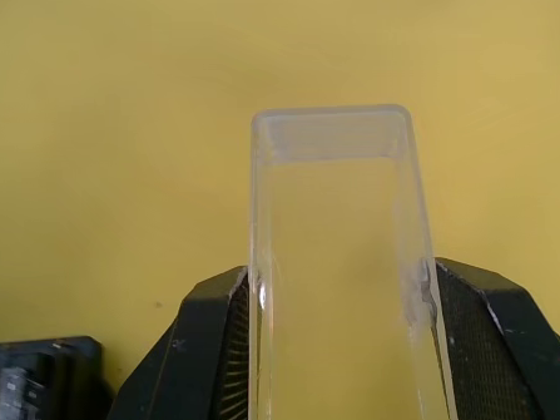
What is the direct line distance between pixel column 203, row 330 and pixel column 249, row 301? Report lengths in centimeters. 2 cm
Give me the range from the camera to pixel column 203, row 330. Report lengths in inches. 3 in
